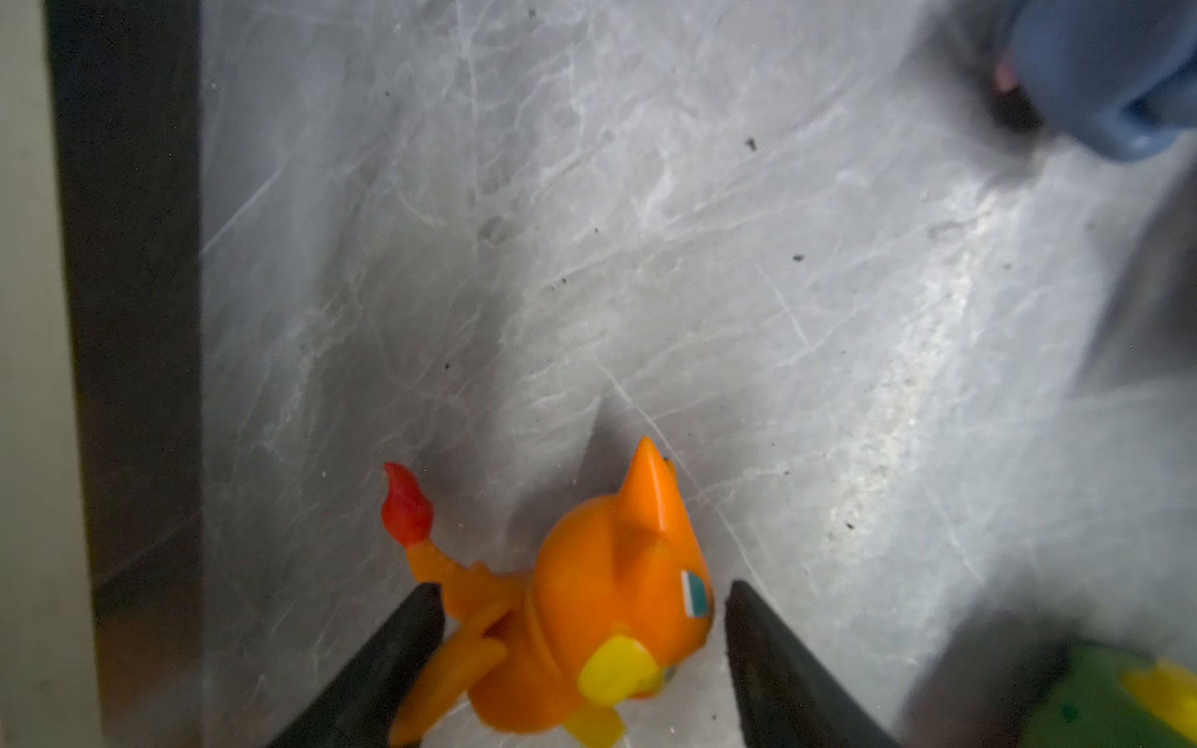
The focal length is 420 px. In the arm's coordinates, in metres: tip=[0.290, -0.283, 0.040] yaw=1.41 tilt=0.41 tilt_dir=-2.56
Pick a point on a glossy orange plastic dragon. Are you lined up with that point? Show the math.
Glossy orange plastic dragon: at (601, 628)
Where the gripper would land: (586, 603)
Gap right in the picture ≈ 0.007 m
Gap up in the picture ≈ 0.005 m, ignoring height (the point only appears below the landing spot because of the viewpoint)
Picture right, in the arm's axes = (cos(yaw), sin(yaw)) = (cos(1.41), sin(1.41)) = (0.160, 0.987)
Picture up, in the arm's axes = (-sin(yaw), cos(yaw)) = (-0.987, 0.160)
Move = gap right × picture right + gap up × picture up = 0.007 × (0.160, 0.987) + 0.005 × (-0.987, 0.160) = (-0.004, 0.008) m
New position = tip + move = (0.290, -0.283) + (-0.004, 0.008) = (0.286, -0.275) m
Distance to move = √((-0.004)² + 0.008²) = 0.009 m
Lined up (within 0.02 m)? 0.009 < 0.02, so yes
